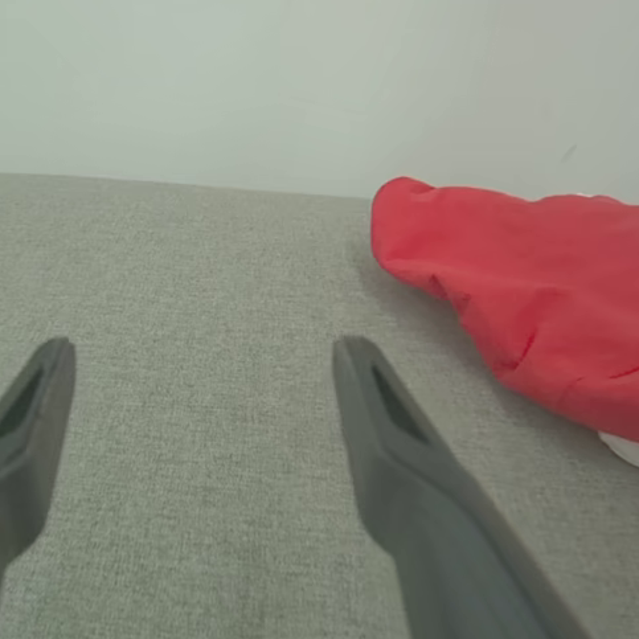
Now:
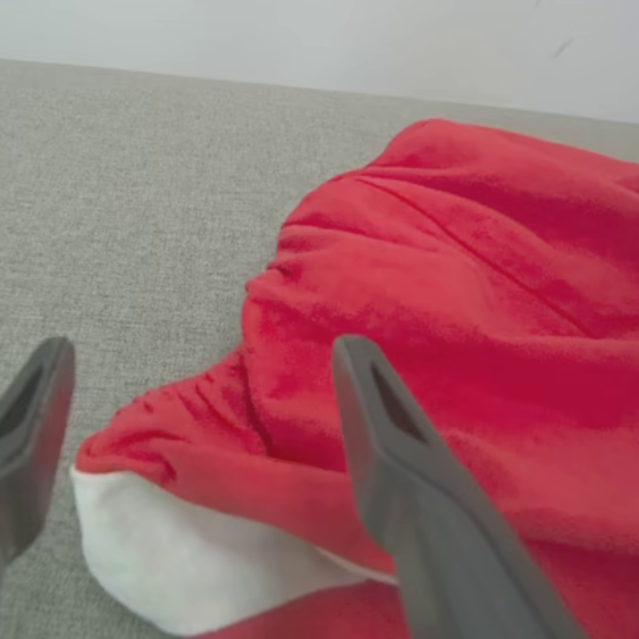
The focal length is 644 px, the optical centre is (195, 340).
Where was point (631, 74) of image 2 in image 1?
[632, 173]
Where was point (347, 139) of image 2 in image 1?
hidden
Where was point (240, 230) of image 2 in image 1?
[296, 329]
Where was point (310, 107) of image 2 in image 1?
[345, 218]
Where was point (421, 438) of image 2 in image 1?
on the gripper
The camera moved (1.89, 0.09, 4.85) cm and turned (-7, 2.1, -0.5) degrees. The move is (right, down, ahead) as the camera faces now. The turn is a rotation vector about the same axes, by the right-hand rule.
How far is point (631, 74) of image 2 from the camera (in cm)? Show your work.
In image 1: (632, 173)
Lens distortion: too large to triangulate
Depth by eye ≈ 53.2 cm
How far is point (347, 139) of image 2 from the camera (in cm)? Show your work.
In image 1: hidden, so can't triangulate
Depth by eye ≈ 31.6 cm
